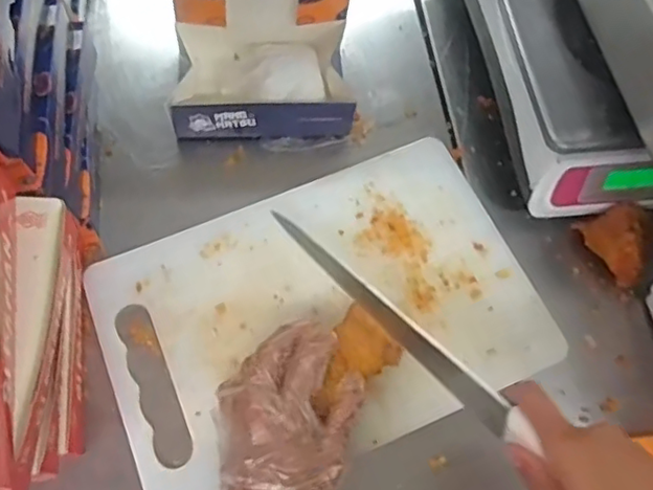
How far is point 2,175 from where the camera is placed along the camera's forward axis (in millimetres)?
363

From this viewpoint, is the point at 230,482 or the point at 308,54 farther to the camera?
the point at 308,54

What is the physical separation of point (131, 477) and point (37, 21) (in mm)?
361

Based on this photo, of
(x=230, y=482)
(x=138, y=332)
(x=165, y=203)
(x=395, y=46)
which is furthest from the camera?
(x=395, y=46)

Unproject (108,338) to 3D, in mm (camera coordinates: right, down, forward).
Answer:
(-187, 78, 543)

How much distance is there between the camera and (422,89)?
66.3 centimetres

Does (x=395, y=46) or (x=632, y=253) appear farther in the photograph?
(x=395, y=46)

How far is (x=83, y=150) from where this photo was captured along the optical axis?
0.53m

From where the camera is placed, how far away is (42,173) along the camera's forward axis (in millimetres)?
429

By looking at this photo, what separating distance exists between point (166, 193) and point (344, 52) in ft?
0.78

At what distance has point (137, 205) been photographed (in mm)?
598

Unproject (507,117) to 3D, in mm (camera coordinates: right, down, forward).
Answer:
(165, -121, 606)

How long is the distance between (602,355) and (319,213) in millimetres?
269

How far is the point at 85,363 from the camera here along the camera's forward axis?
0.53m

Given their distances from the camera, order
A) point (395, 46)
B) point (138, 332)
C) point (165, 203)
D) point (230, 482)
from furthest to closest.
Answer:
point (395, 46), point (165, 203), point (138, 332), point (230, 482)

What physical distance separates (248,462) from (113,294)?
18.6cm

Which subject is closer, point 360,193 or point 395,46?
point 360,193

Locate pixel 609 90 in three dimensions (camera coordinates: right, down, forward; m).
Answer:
(0.235, -0.133, 0.555)

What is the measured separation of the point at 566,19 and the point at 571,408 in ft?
1.09

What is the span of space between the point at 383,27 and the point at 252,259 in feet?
0.98

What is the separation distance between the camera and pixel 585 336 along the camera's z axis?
603 mm

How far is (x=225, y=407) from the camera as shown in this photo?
50.7 centimetres

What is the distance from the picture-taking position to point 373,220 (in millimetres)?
603
